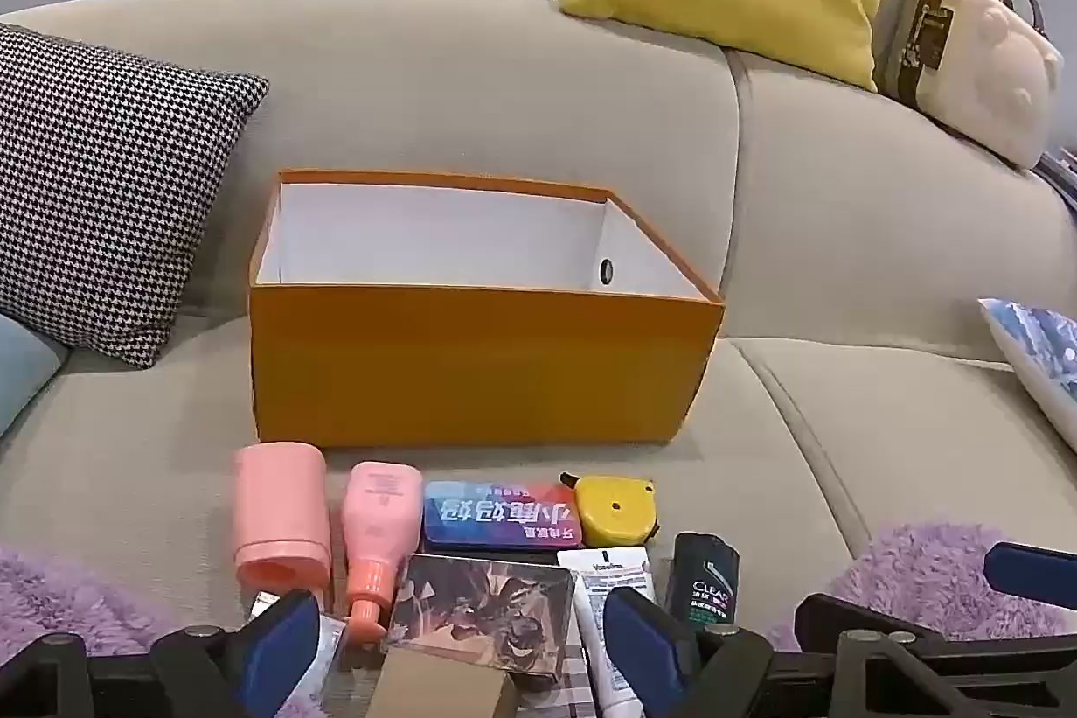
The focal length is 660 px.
Q: Starting from the middle of the photo, should the arm slide right or left to avoid the pink cup?
A: right
Q: If the houndstooth cushion at column 12, row 157 were slid sideways to the nearer side edge of the photo, which edge would it reach, left or right?
A: left
Q: If you guide a person facing the camera toward the houndstooth cushion at column 12, row 157 by clock directions, with 12 straight ahead, is it closer to 9 o'clock or 3 o'clock?
A: 3 o'clock
Q: Would the left arm have the shorter reach to the pink cup, if arms stood at the photo's left and right edges?
A: yes
